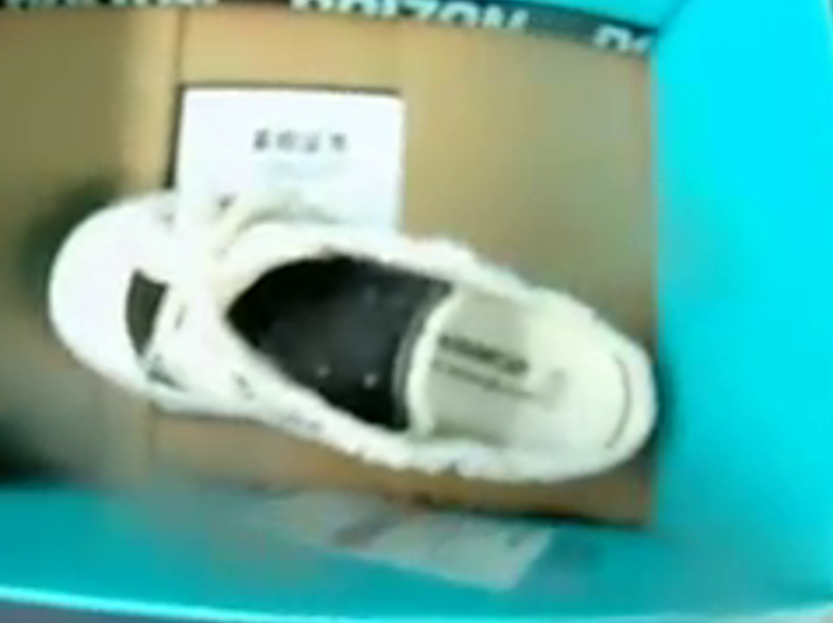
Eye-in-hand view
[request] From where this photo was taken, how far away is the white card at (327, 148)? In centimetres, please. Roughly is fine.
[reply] About 34 centimetres.
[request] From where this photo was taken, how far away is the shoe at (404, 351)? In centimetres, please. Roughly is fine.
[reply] About 26 centimetres.
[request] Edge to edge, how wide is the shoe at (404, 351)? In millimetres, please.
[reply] Around 75 millimetres, I'd say.
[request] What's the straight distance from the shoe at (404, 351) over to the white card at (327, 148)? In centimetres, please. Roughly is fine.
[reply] Best guess: 13 centimetres.
